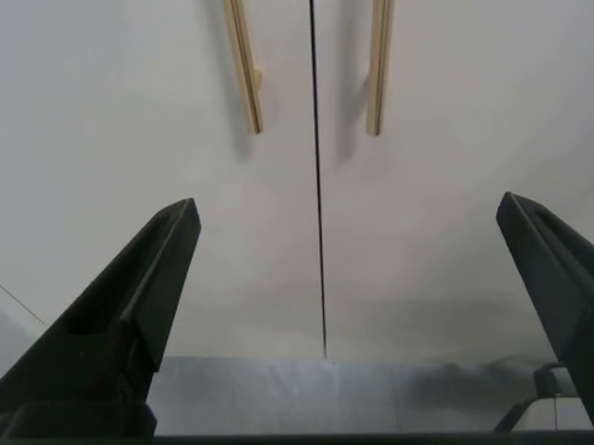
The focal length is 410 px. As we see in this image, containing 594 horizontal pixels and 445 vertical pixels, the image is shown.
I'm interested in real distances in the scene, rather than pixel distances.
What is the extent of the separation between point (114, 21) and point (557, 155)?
325 millimetres

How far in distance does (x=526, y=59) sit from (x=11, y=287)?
58.2 centimetres

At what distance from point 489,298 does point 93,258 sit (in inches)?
18.02

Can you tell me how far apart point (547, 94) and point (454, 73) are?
0.225 ft

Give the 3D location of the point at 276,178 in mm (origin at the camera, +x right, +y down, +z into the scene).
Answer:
(-16, -37, 339)

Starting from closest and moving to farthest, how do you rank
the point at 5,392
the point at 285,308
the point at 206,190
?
the point at 5,392
the point at 206,190
the point at 285,308

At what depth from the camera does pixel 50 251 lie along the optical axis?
1.439 ft

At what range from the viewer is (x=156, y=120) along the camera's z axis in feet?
0.987

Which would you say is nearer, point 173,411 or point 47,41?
point 47,41

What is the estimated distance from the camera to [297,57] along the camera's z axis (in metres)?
0.256

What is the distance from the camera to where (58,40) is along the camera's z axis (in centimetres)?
25.7

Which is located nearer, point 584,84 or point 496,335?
point 584,84

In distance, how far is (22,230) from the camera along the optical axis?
41.3 cm

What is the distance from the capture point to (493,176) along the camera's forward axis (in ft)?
1.052

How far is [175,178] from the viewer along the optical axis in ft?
1.134

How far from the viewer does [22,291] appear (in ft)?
1.664

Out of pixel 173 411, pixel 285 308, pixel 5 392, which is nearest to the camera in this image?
pixel 5 392

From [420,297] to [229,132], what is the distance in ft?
1.008

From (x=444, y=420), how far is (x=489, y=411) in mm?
86

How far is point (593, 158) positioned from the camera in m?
0.300

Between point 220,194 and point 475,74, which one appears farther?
point 220,194

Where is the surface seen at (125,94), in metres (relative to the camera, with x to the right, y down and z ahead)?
(-0.118, -0.089, 0.285)

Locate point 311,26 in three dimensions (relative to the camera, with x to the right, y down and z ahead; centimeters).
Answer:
(0.9, -11.8, 24.0)
